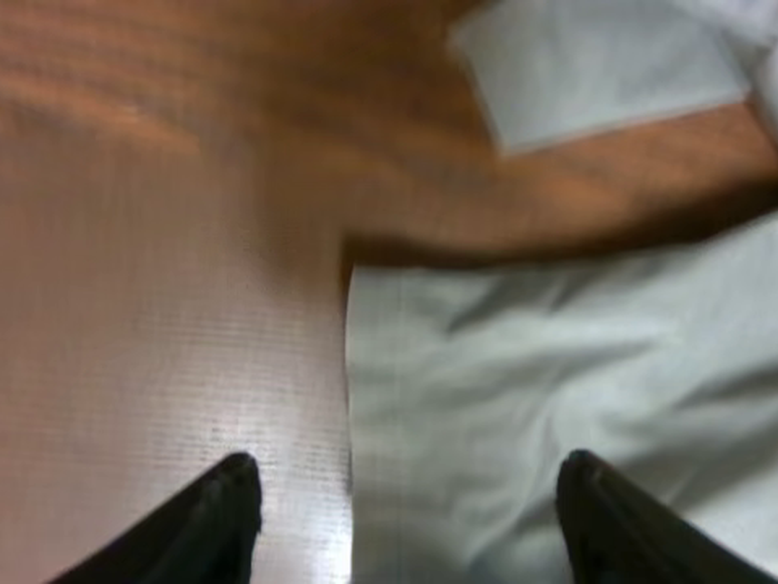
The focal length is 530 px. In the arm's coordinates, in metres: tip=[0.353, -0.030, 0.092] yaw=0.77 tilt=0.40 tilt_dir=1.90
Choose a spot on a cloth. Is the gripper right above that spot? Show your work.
Cloth: at (715, 359)
Going straight down, the gripper lands at: (358, 357)
Gap right in the image: about 0.151 m
Gap up in the image: about -0.004 m
Image right, in the arm's axes = (cos(yaw), sin(yaw)) = (cos(0.77), sin(0.77)) = (0.718, 0.696)
Image up, in the arm's axes = (-sin(yaw), cos(yaw)) = (-0.696, 0.718)
Move = gap right * image right + gap up * image up = 0.151 * (0.718, 0.696) + (-0.004) * (-0.696, 0.718) = (0.111, 0.102) m
Goal = tip + move = (0.353, -0.030) + (0.111, 0.102) = (0.464, 0.072) m
Distance to move = sqrt(0.111^2 + 0.102^2) = 0.151 m
Lined up (within 0.02 m)? 0.151 >= 0.02, so no
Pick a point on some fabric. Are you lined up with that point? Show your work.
Fabric: at (571, 81)
Going straight down, the gripper lands at: (358, 357)
Gap right in the image: about 0.080 m
Gap up in the image: about 0.104 m
Image right, in the arm's axes = (cos(yaw), sin(yaw)) = (cos(0.77), sin(0.77)) = (0.718, 0.696)
Image up, in the arm's axes = (-sin(yaw), cos(yaw)) = (-0.696, 0.718)
Move = gap right * image right + gap up * image up = 0.080 * (0.718, 0.696) + 0.104 * (-0.696, 0.718) = (-0.015, 0.130) m
Goal = tip + move = (0.353, -0.030) + (-0.015, 0.130) = (0.338, 0.100) m
Distance to move = sqrt((-0.015)^2 + 0.130^2) = 0.131 m
Lined up (within 0.02 m)? 0.131 >= 0.02, so no
